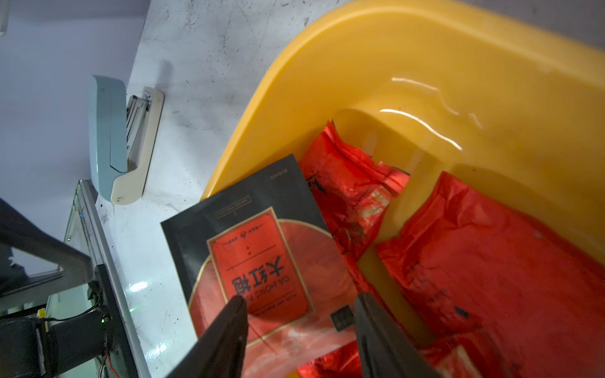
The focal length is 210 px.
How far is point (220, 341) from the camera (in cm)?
6.9
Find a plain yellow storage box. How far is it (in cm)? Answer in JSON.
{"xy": [442, 85], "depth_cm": 8.5}
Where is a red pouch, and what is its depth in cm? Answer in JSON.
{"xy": [482, 268], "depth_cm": 8.3}
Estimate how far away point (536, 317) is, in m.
0.074
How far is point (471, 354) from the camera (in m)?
0.077
